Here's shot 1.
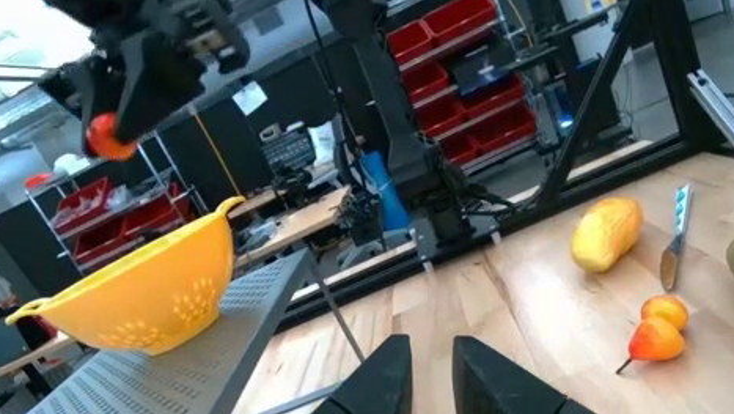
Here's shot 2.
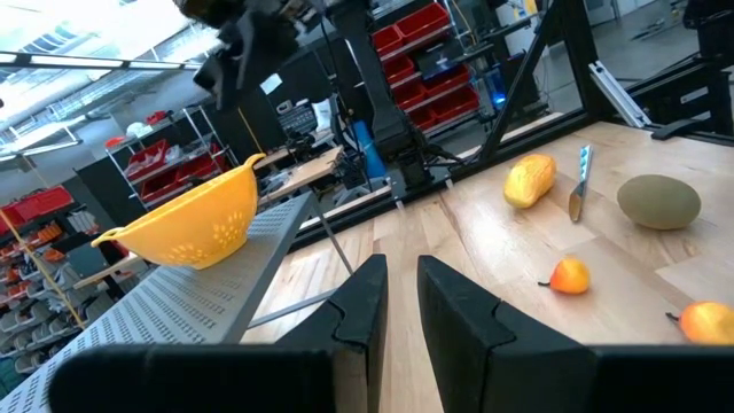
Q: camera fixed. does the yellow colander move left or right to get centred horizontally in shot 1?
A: right
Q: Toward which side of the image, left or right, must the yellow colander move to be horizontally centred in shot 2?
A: right
